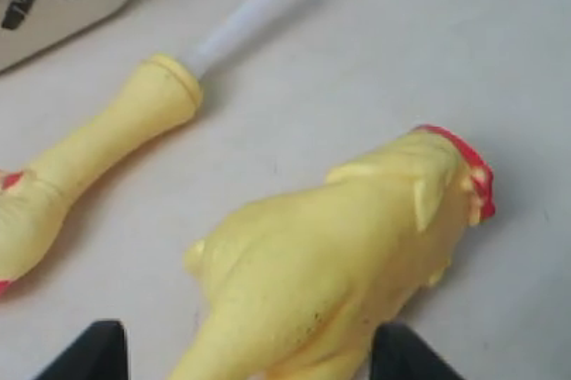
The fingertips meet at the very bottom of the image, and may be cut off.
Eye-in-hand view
1. Do you know how far the fingertips are from the chicken at 305,269 in meters?
0.12
